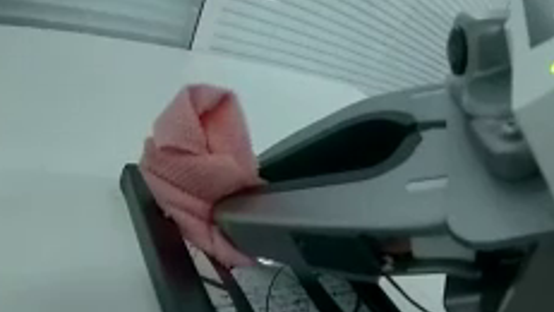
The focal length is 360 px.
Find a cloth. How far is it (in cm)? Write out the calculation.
Pixel: (197, 152)
Edges: (199, 85), (199, 248)
Apparent span = 248 - 85 = 163 px
Real span ~ 7.3 cm
Distance from the camera = focal length * real span / apparent span = 360 * 7.3 / 163 = 16.1 cm
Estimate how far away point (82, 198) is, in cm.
18.0
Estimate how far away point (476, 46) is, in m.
0.101
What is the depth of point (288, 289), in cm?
16.5
